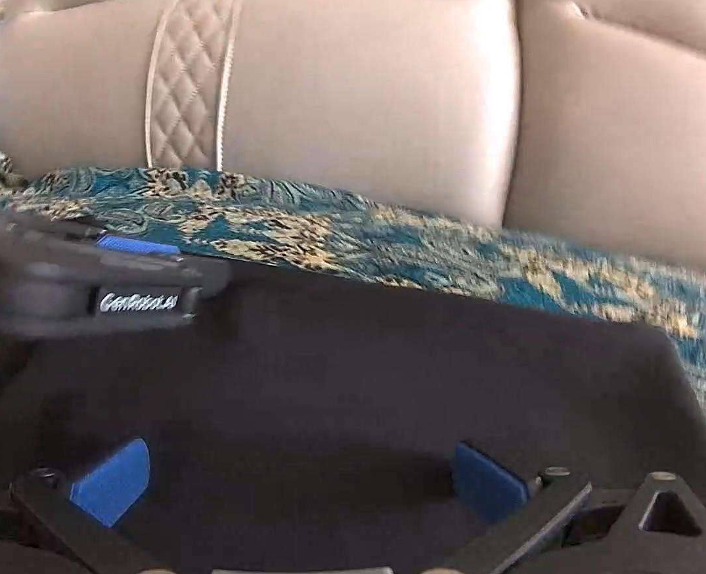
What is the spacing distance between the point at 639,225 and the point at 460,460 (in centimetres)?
43.5

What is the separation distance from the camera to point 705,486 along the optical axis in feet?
0.471

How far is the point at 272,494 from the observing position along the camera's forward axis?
141 millimetres

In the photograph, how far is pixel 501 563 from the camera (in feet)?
0.198

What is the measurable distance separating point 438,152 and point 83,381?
0.392 meters

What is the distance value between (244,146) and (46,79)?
0.292m

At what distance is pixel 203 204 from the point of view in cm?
40.6

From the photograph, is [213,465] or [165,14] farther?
[165,14]

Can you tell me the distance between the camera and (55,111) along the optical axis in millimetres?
486

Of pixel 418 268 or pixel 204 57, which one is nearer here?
pixel 418 268

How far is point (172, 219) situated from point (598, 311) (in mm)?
306

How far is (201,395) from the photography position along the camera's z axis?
6.81 inches

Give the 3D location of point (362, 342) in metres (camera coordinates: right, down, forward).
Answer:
(0.004, 0.023, 0.204)

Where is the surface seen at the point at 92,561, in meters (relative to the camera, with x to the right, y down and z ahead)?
(-0.036, 0.039, 0.054)

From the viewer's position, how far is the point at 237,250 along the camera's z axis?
0.991ft

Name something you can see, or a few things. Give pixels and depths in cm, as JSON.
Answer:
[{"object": "black pants", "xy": [341, 391], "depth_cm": 18.2}]

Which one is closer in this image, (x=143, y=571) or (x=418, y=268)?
(x=143, y=571)

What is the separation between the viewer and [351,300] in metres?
0.224
